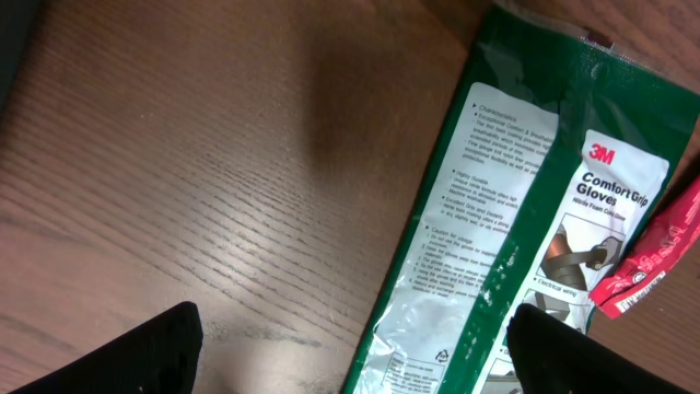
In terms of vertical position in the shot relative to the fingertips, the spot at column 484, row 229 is further up.
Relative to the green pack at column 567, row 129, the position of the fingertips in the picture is lower.
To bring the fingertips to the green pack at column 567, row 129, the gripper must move 0.115 meters right, 0.022 meters up and 0.114 meters forward.
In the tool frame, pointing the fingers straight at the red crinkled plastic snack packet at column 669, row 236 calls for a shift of 0.182 meters right and 0.037 meters down.
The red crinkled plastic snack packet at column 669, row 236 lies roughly 0.211 meters from the fingertips.
